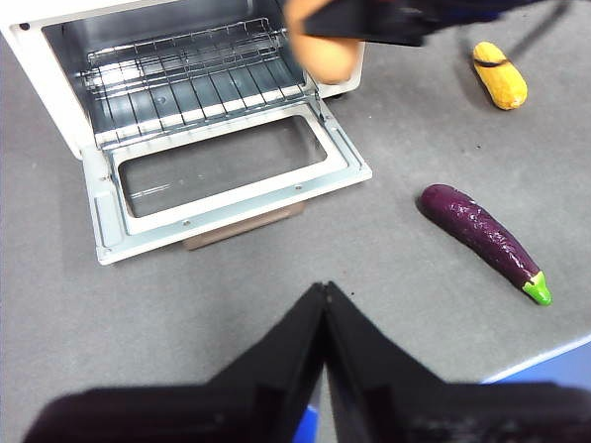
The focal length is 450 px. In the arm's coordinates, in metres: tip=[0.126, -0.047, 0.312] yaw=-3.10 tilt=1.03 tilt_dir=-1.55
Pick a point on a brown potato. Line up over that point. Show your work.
Brown potato: pixel (330, 58)
Spot straight below the gripper: below the picture
Offset right in the picture ~ 0.008 m
Offset up in the picture ~ 0.261 m
Picture right, in the arm's axes = (cos(yaw), sin(yaw)) = (cos(-3.10), sin(-3.10)) = (-0.999, -0.042)
Picture up, in the arm's axes = (-sin(yaw), cos(yaw)) = (0.042, -0.999)
Move = offset right * picture right + offset up * picture up = 0.008 * (-0.999, -0.042) + 0.261 * (0.042, -0.999) = (0.003, -0.261) m
Goal = tip + move = (0.126, -0.047) + (0.003, -0.261) = (0.129, -0.308) m
Distance to move = sqrt(0.003**2 + (-0.261)**2) = 0.261 m
Lined up already (within 0.02 m)? 0.261 >= 0.02, so no
